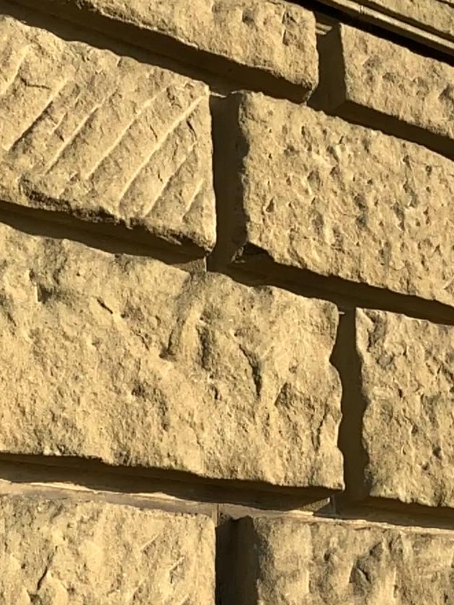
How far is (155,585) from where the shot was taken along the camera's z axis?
6.93ft

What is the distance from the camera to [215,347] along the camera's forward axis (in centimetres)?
236

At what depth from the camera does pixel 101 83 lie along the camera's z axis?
2.50m

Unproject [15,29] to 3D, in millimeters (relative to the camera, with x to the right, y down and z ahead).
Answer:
(-442, -573, 2435)

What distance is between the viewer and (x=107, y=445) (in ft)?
7.07

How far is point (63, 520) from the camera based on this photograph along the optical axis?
2.04 metres

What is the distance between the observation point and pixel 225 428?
2.31m

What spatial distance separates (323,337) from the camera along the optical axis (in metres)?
2.52

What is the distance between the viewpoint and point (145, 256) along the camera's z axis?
2380mm

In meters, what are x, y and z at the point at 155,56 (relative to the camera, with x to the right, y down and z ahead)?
(-0.16, -0.56, 2.62)

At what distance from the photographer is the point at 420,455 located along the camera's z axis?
251 cm

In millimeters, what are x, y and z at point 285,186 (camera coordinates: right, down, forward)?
(134, -267, 2626)
